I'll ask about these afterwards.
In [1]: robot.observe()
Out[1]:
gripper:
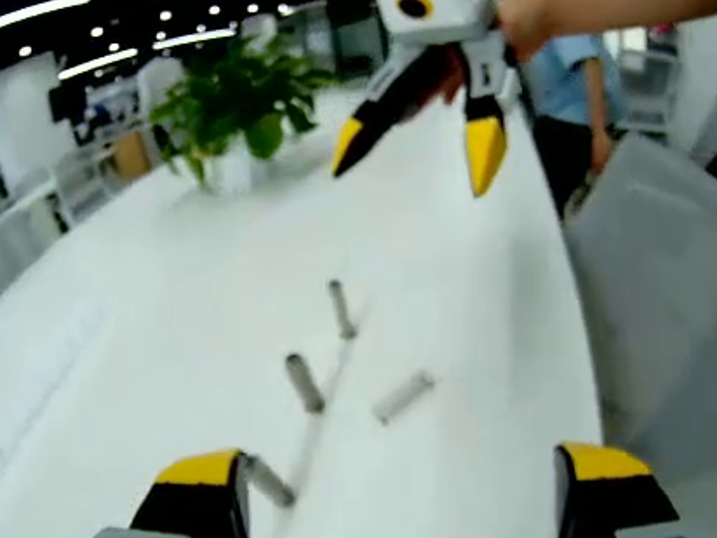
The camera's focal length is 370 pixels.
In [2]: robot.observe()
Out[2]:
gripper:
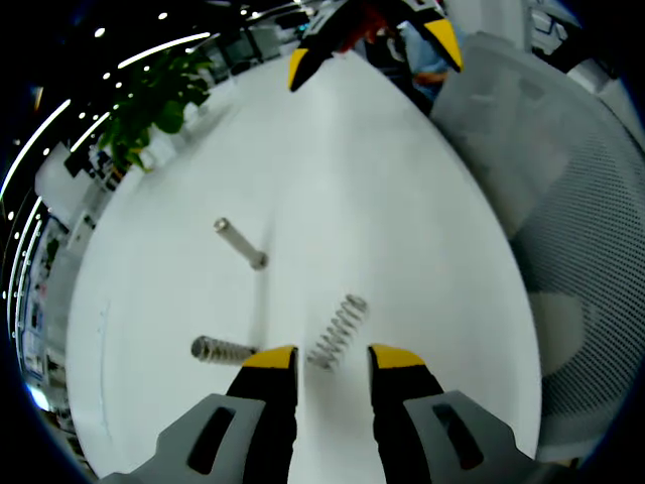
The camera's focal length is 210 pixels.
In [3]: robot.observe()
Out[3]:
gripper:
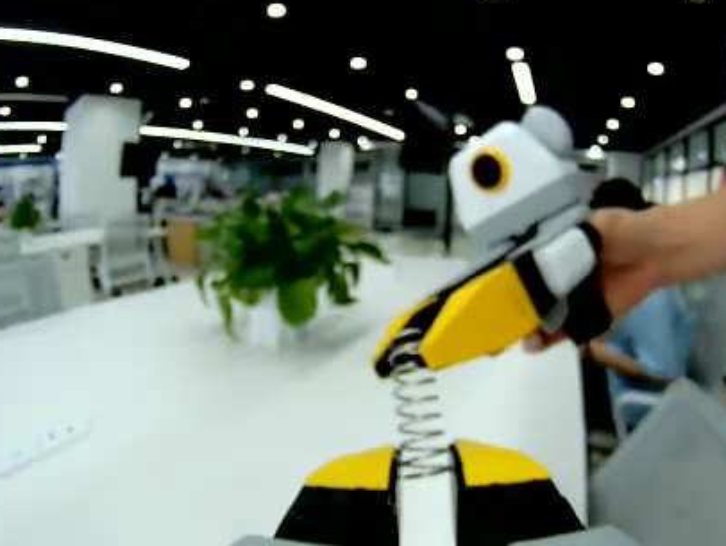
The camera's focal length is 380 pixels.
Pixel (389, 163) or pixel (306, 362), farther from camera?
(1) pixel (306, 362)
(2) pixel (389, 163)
2
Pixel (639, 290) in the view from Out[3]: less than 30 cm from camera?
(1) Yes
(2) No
1
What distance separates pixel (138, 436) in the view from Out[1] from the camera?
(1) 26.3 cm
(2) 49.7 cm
1
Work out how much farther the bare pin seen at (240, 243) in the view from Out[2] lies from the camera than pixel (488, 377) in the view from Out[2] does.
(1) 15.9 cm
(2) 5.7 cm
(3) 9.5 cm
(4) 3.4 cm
2
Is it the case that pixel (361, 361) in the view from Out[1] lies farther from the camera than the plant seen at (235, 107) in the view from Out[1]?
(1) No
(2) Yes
1
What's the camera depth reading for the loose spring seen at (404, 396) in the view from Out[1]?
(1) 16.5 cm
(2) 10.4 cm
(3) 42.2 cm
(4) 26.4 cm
4
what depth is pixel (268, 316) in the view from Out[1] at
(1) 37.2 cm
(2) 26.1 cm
1
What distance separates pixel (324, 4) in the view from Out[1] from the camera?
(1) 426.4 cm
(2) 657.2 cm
1
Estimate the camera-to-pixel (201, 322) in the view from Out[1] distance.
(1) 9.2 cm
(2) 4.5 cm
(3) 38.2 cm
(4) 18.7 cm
3
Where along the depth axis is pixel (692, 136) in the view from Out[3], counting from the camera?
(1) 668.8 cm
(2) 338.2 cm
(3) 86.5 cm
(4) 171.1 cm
2
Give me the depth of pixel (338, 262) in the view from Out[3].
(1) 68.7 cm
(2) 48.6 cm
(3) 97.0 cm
1
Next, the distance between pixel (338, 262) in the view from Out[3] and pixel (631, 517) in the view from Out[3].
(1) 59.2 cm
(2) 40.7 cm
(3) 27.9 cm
1
